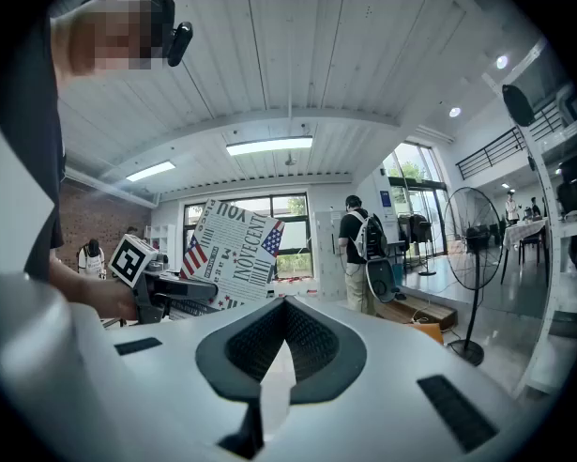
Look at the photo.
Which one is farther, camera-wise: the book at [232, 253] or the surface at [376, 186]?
surface at [376, 186]

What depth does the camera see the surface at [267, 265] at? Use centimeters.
27.1

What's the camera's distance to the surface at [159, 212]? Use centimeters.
341.5

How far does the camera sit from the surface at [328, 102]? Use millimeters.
1443

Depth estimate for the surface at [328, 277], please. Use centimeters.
280.4

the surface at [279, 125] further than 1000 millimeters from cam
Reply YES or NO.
YES.

